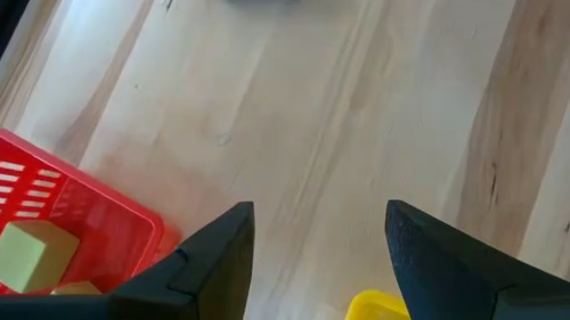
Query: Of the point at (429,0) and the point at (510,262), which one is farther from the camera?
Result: The point at (429,0) sits farther back.
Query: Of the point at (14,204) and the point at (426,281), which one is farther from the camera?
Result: The point at (14,204) sits farther back.
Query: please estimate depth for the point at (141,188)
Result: That's 23.8 cm.
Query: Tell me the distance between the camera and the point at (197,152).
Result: I'd estimate 23.6 cm.
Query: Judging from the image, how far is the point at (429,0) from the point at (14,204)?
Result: Straight line: 28.1 cm.
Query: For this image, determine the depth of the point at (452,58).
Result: About 21.8 cm from the camera.
